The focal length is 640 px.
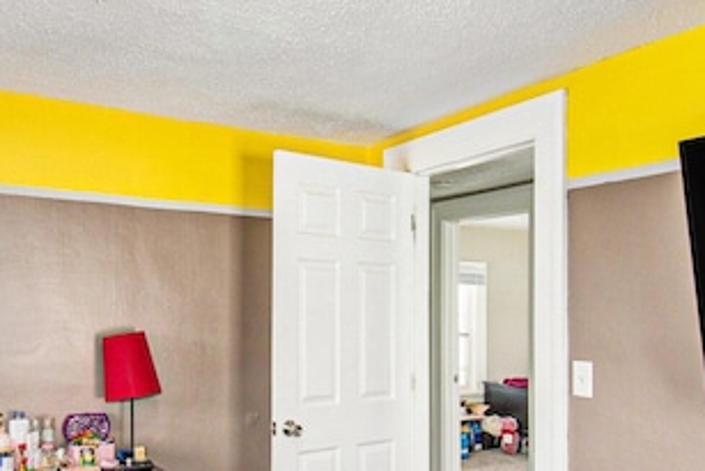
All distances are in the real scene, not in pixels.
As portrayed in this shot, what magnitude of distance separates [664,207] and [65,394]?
2.46 meters

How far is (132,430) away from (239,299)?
2.76 feet

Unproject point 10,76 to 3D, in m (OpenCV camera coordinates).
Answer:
(-1.38, -0.63, 2.51)

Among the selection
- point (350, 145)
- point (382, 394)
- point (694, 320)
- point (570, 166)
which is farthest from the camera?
point (350, 145)

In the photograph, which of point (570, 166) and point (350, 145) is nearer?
point (570, 166)

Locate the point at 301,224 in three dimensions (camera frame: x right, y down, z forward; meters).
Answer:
(-0.24, -0.04, 2.93)

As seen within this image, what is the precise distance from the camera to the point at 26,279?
262 cm

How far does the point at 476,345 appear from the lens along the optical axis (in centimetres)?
736

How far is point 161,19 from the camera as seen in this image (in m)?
2.10

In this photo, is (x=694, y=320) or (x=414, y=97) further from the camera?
(x=414, y=97)

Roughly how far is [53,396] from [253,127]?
1621 millimetres

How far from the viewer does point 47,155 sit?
2.73 metres

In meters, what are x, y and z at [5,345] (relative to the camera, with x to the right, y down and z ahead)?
(-1.49, 0.47, 2.54)

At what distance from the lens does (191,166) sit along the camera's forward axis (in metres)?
3.12

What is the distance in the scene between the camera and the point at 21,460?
240cm

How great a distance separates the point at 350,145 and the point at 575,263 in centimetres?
154

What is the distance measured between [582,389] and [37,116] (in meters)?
2.52

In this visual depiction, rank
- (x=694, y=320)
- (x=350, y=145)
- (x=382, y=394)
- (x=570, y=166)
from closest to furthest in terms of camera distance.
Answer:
(x=694, y=320)
(x=570, y=166)
(x=382, y=394)
(x=350, y=145)

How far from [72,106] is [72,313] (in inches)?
36.5

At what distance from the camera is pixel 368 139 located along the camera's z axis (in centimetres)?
357

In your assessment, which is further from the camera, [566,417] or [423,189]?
[423,189]

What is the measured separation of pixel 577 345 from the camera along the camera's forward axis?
99.4 inches

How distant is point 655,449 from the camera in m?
2.26
